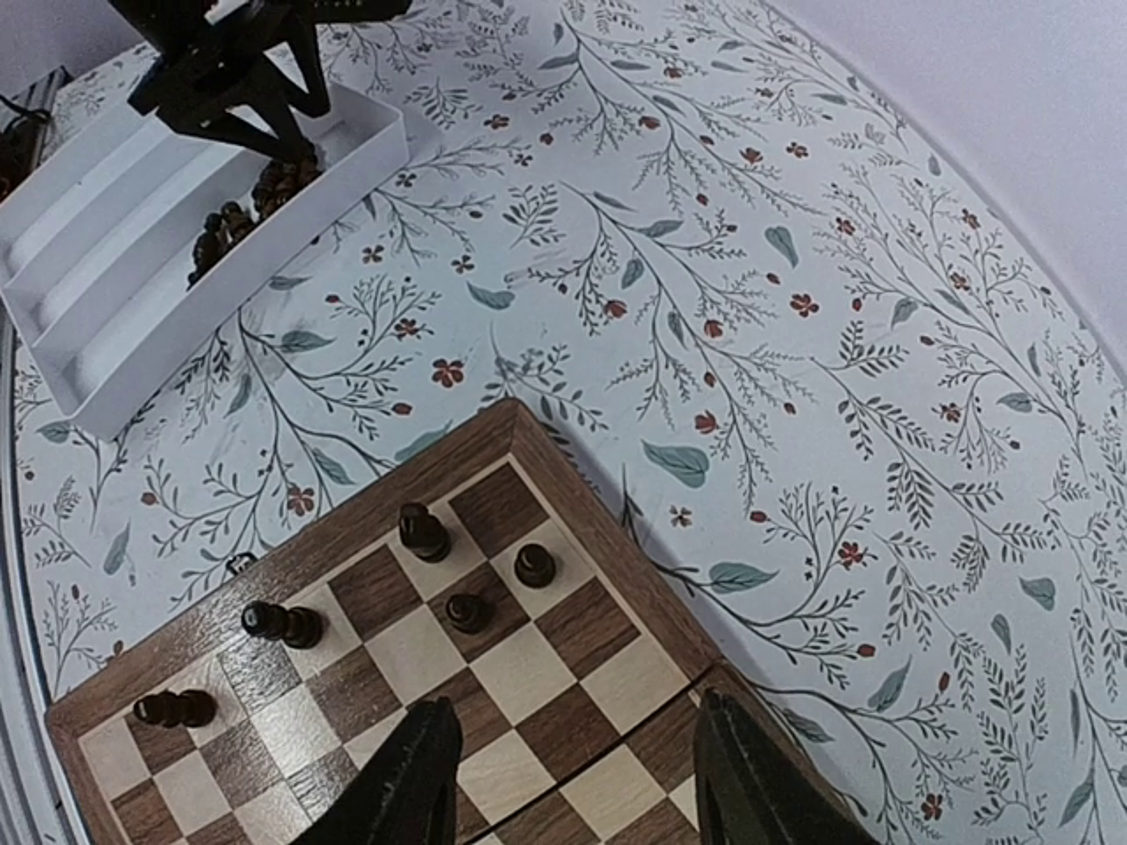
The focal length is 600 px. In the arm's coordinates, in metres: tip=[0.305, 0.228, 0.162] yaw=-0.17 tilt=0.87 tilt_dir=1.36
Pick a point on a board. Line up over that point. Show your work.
Board: at (589, 652)
Spot straight below the gripper: (557, 700)
Offset right in the picture ≈ 0.013 m
Offset up in the picture ≈ 0.019 m
Picture right, in the arm's axes = (cos(yaw), sin(yaw)) = (cos(-0.17), sin(-0.17)) = (0.986, -0.169)
Picture up, in the arm's axes = (-sin(yaw), cos(yaw)) = (0.169, 0.986)
Move = offset right × picture right + offset up × picture up = 0.013 × (0.986, -0.169) + 0.019 × (0.169, 0.986) = (0.016, 0.017) m
Target = tip + move = (0.305, 0.228) + (0.016, 0.017) = (0.321, 0.245) m
Length of the move = √(0.016² + 0.017²) = 0.023 m
Lined up to begin with (within 0.02 m)? 0.023 ≥ 0.02, so no
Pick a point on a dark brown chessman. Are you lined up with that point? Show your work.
Dark brown chessman: at (425, 536)
Spot straight below the gripper: (557, 700)
Offset right in the picture ≈ -0.048 m
Offset up in the picture ≈ 0.061 m
Picture right, in the arm's axes = (cos(yaw), sin(yaw)) = (cos(-0.17), sin(-0.17)) = (0.986, -0.169)
Picture up, in the arm's axes = (-sin(yaw), cos(yaw)) = (0.169, 0.986)
Move = offset right × picture right + offset up × picture up = -0.048 × (0.986, -0.169) + 0.061 × (0.169, 0.986) = (-0.037, 0.068) m
Target = tip + move = (0.305, 0.228) + (-0.037, 0.068) = (0.268, 0.296) m
Length of the move = √((-0.037)² + 0.068²) = 0.077 m
Lined up (within 0.02 m)? 0.077 ≥ 0.02, so no
